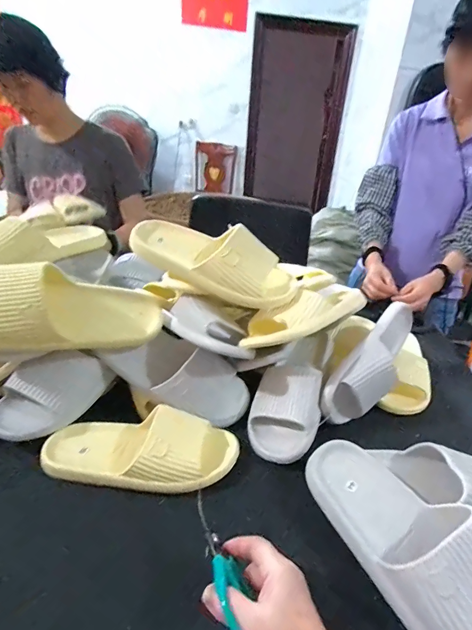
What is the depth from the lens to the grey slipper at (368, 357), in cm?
59.2
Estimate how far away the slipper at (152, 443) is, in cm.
46.1
